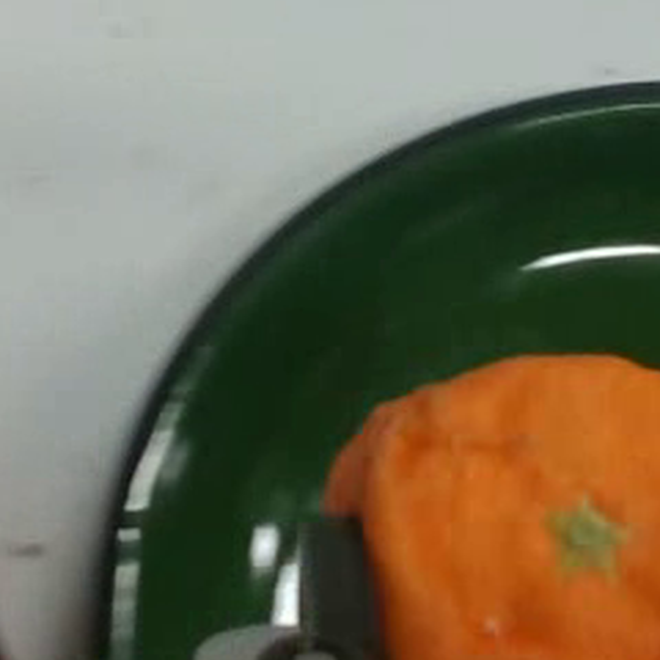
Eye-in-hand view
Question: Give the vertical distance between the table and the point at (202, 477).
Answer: 24 millimeters.

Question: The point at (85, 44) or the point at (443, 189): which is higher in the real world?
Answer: The point at (443, 189).

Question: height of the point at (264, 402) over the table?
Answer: 20 millimeters.

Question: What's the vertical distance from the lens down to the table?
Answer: 312 millimeters.

